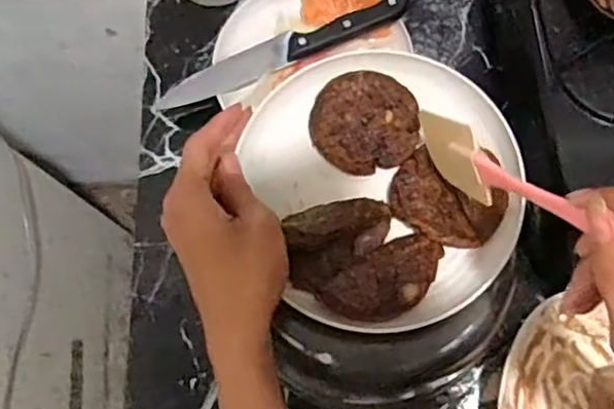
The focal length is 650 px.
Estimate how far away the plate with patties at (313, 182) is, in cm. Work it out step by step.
Edges: (243, 173), (525, 173)
Actual size ≈ 19.2 cm
Apparent size = 525 − 243 = 282 px
Distance from the camera = focal length × actual size / apparent size = 650 × 19.2 / 282 = 44.3 cm
